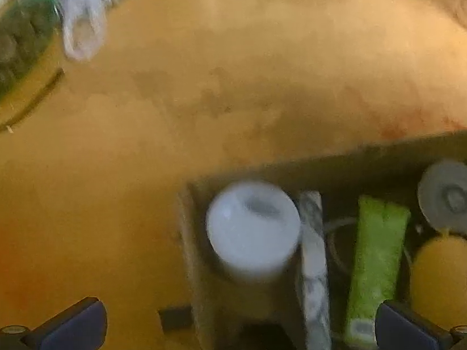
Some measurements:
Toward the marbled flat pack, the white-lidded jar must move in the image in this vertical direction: down.
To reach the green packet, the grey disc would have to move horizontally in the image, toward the left.
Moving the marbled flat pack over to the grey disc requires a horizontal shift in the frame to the right.
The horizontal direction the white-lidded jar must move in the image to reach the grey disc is right.
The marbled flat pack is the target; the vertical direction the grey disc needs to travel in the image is down.
